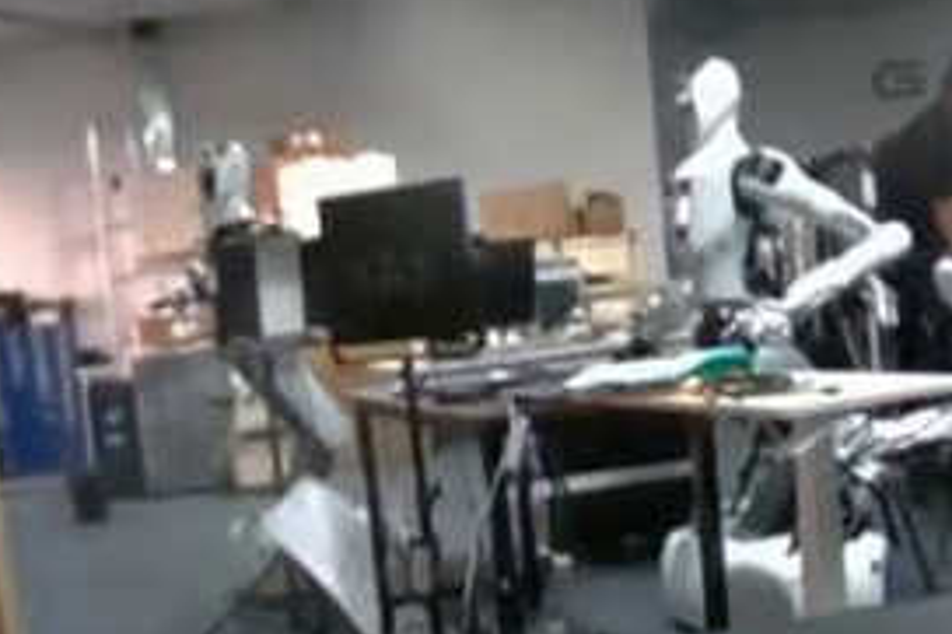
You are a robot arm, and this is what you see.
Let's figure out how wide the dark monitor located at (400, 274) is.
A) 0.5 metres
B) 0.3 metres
B)
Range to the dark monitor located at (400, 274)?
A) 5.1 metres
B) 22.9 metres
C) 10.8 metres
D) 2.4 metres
D)
